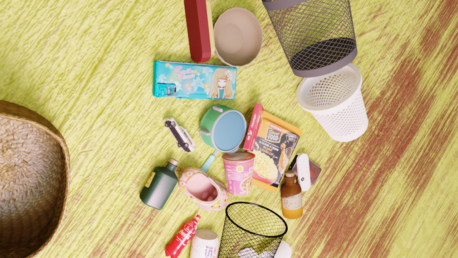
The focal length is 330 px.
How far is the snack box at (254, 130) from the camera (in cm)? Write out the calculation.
Edge pixels: (260, 104), (247, 150)
True size across the line of sight ≈ 13.9 cm
Apparent size = √((260 − 247)² + (150 − 104)²) = 48 px
Depth = focal length × true size ÷ apparent size = 330 × 13.9 ÷ 48 = 95.6 cm
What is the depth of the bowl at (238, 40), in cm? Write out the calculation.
Edge pixels: (238, 7), (238, 66)
True size across the line of sight ≈ 16.0 cm
Apparent size = 66 − 7 = 59 px
Depth = focal length × true size ÷ apparent size = 330 × 16.0 ÷ 59 = 89.5 cm
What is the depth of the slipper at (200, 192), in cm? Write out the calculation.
Edge pixels: (181, 174), (227, 204)
True size across the line of sight ≈ 15.3 cm
Apparent size = √((227 − 181)² + (204 − 174)²) = 55 px
Depth = focal length × true size ÷ apparent size = 330 × 15.3 ÷ 55 = 91.8 cm
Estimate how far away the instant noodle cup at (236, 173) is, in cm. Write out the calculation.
Edge pixels: (238, 152), (238, 195)
True size across the line of sight ≈ 12.6 cm
Apparent size = 195 − 152 = 43 px
Depth = focal length × true size ÷ apparent size = 330 × 12.6 ÷ 43 = 96.7 cm
